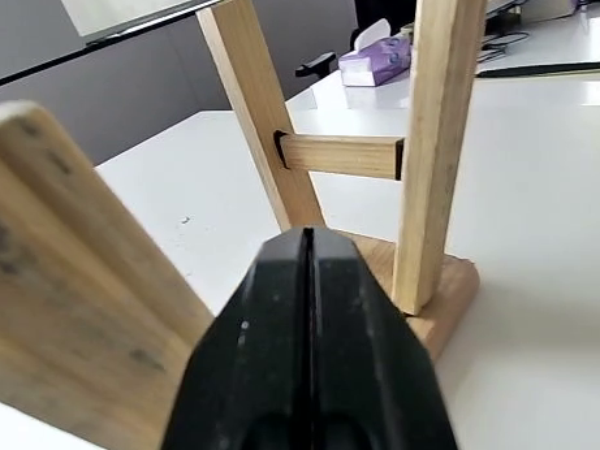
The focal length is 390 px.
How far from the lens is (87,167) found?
0.106 metres

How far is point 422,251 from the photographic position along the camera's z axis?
21.8cm

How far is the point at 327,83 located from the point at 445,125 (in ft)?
2.483

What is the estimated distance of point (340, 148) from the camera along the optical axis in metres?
0.236

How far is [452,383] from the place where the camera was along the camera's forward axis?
233 millimetres

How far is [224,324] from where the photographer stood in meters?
0.070

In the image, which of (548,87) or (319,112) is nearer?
(548,87)

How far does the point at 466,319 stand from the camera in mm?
265

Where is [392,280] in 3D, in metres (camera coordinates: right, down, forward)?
(0.062, 0.037, 0.262)

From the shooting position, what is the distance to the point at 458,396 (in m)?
0.226

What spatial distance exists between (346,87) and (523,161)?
0.489m

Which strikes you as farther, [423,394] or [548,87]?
[548,87]

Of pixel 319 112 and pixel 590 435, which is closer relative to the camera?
pixel 590 435

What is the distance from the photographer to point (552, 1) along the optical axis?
741mm

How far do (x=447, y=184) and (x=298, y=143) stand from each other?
0.324 feet

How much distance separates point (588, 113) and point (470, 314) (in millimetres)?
330

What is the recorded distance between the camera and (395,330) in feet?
0.219

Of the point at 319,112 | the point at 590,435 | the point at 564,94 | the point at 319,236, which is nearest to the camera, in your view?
the point at 319,236

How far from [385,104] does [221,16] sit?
1.628 ft

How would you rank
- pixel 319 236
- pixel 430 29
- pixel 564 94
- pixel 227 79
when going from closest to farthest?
pixel 319 236
pixel 430 29
pixel 227 79
pixel 564 94

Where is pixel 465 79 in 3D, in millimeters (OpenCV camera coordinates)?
(76, -66, 175)

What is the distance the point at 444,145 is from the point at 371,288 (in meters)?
0.138

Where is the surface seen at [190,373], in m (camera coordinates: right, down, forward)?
(-0.018, 0.024, 0.066)
